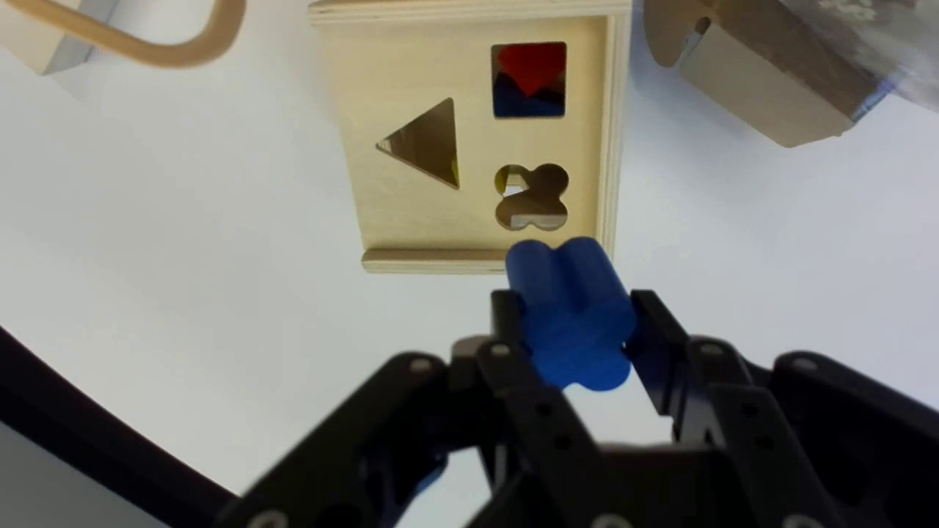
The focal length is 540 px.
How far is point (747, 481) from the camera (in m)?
0.078
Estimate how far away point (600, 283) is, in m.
0.159
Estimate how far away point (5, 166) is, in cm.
45.2
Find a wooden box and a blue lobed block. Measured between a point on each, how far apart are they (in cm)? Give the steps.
Wooden box: at (477, 136), depth ≈ 26.0 cm
Blue lobed block: at (579, 316), depth ≈ 15.0 cm
Difference in the image plane ≈ 8.2 cm
Depth difference = 26.0 - 15.0 = 11.0 cm
Total distance = √(difference in the image plane² + depth difference²) = √(8.2² + 11.0²) = 13.7 cm
